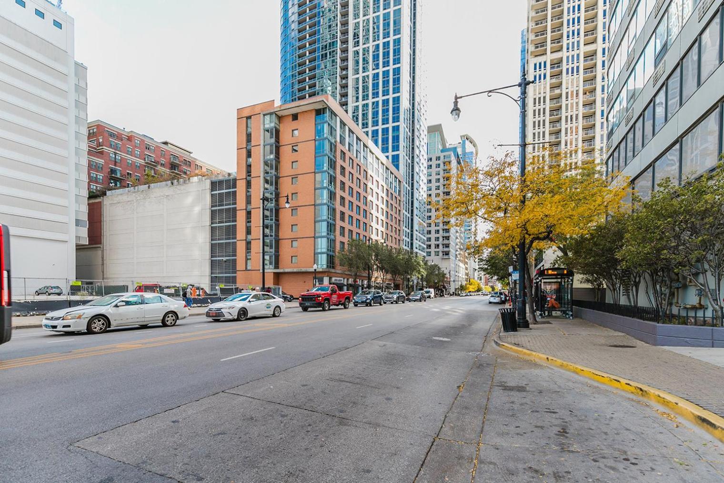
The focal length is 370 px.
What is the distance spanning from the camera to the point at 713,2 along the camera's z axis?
12.1m

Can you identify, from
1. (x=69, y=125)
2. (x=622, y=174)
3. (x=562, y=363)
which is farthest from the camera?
(x=69, y=125)

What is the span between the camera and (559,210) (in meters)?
14.2

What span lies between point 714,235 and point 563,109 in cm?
7478

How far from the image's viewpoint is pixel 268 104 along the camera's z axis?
6250cm

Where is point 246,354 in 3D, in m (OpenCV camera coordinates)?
(-2.74, 2.68, 8.80)

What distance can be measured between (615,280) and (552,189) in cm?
763

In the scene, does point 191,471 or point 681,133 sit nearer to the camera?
point 191,471

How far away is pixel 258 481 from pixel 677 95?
19.6 m

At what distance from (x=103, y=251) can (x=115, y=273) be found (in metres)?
6.39

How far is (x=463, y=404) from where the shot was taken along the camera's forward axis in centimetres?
567

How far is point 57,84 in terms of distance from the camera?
57.7 m

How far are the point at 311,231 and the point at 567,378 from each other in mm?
52235

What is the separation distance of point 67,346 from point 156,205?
71.2 m

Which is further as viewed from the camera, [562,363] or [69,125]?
[69,125]

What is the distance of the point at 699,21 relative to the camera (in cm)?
1302

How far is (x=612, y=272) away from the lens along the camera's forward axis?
56.6 ft

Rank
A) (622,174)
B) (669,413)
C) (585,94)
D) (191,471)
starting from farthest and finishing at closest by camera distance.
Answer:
(585,94)
(622,174)
(669,413)
(191,471)

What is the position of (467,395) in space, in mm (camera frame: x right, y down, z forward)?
(1749, 2539, 6152)

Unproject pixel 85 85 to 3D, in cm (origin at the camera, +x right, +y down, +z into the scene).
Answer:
(-4919, -2771, 6631)

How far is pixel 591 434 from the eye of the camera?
14.8ft

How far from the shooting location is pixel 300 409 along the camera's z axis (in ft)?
16.8

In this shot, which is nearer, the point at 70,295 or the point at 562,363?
the point at 562,363
